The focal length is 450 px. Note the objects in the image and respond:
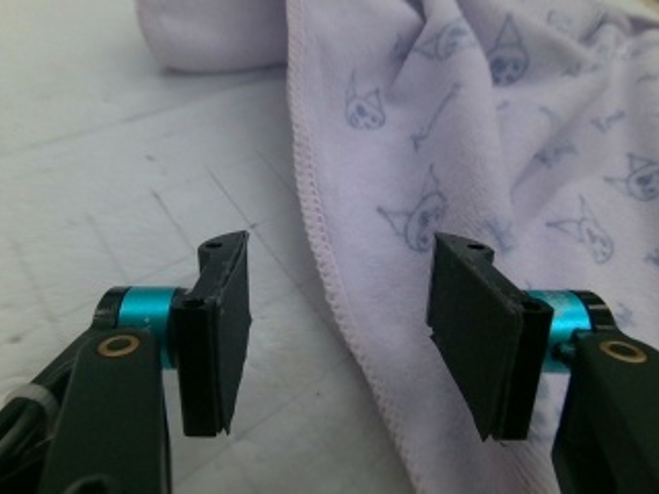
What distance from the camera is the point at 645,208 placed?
18.4cm

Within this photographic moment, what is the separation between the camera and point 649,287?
15.8 centimetres

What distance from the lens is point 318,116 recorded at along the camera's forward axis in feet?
0.46

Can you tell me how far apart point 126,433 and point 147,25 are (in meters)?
0.15

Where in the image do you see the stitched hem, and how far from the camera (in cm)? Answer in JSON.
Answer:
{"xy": [328, 256], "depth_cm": 10.6}

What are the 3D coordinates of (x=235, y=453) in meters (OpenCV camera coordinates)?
(-0.021, 0.047, 0.099)

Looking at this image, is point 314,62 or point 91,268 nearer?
point 91,268

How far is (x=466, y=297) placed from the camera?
84 mm

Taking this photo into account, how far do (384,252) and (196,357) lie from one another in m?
0.06

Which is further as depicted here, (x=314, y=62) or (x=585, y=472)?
(x=314, y=62)

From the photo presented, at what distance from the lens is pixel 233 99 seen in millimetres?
166

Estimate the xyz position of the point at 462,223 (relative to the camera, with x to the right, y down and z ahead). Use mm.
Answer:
(35, -6, 123)

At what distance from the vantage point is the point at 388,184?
13.8 cm

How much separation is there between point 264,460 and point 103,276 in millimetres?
61

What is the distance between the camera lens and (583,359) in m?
0.07

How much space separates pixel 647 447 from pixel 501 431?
0.02 meters

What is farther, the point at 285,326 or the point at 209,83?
the point at 209,83

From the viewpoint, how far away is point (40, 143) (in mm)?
130
